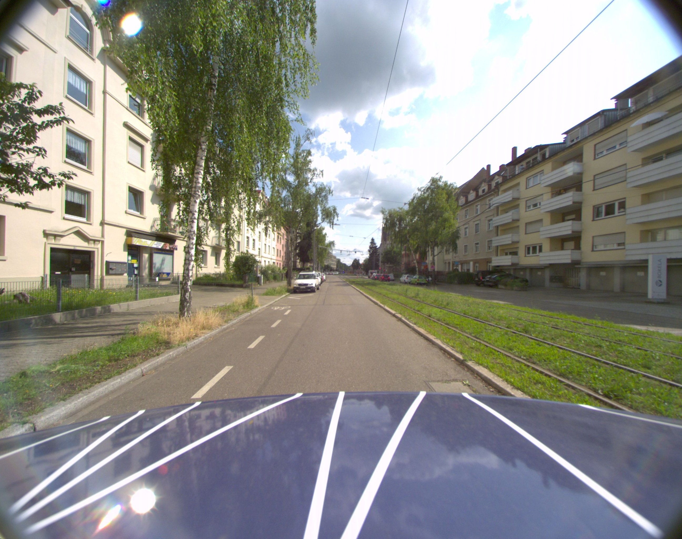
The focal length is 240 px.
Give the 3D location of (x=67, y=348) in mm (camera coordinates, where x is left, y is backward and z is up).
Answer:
(5542, -4827, -1535)

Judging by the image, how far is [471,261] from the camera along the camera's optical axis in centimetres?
4140

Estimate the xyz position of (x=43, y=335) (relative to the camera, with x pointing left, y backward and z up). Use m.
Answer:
(7.02, -5.62, -1.48)

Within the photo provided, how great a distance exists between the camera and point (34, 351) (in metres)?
4.60

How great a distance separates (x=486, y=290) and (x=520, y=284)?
3113 millimetres

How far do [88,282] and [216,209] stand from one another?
12.2m

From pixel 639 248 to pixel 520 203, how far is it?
48.7 ft

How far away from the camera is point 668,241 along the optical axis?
53.8 feet

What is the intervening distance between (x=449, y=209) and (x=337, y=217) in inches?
733

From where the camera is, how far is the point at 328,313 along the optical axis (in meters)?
9.68

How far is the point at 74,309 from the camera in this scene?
6875mm

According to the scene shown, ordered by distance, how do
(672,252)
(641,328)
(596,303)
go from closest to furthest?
(641,328), (596,303), (672,252)

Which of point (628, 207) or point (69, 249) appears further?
point (628, 207)

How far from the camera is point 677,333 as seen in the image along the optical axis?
24.8ft

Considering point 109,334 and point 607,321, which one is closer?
point 109,334

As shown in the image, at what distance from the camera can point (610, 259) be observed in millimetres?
20689

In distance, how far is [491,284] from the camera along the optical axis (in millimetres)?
27357

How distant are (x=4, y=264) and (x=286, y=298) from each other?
11.5 meters

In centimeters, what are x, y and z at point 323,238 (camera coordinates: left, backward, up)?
(473, -5948, 838)

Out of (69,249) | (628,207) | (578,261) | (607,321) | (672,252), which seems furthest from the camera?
(578,261)

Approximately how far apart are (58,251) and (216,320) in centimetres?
1134

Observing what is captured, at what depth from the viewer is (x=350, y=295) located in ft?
52.3
